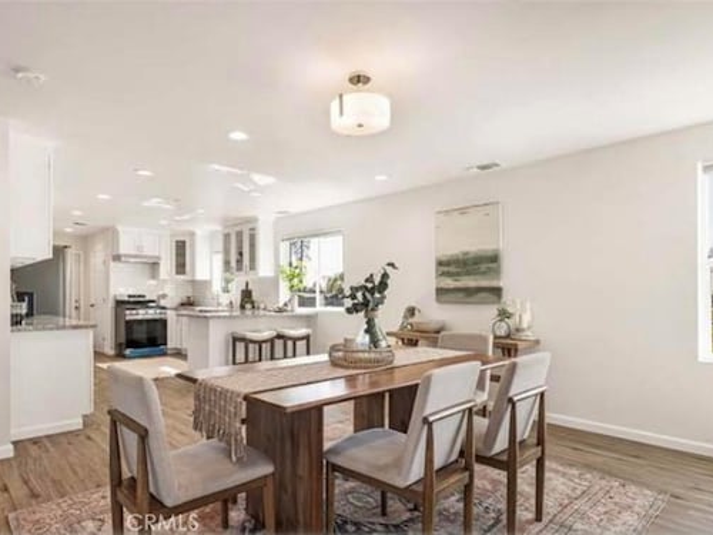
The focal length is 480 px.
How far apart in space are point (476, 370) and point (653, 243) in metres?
2.50

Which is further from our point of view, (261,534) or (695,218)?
(695,218)

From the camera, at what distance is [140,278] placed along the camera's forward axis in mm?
9059

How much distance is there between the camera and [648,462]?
346cm

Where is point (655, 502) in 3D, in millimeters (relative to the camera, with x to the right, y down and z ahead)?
(1693, 1338, 2808)

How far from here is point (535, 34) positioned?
229 cm

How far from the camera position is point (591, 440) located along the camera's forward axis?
3.96 metres

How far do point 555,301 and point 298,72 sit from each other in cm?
315

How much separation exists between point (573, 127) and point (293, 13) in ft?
8.11

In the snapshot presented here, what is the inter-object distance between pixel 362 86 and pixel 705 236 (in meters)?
2.88

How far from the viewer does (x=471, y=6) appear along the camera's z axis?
203cm

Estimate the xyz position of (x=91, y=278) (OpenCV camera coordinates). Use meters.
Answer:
(-5.29, 0.23, 9.22)

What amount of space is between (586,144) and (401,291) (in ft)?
8.36

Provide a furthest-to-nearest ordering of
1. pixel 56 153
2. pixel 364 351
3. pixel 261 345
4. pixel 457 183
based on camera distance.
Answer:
pixel 261 345 → pixel 457 183 → pixel 56 153 → pixel 364 351

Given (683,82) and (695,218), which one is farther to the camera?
(695,218)

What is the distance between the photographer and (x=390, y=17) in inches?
81.9

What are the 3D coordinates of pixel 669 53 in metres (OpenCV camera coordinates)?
(1.59, -1.09, 2.52)

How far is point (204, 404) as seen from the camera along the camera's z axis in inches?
82.9

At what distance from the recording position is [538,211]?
4.57 metres

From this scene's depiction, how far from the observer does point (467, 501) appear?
7.14 feet

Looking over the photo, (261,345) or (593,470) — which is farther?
(261,345)

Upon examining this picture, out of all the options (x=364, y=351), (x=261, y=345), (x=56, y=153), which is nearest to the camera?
(x=364, y=351)

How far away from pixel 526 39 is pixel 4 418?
400 cm
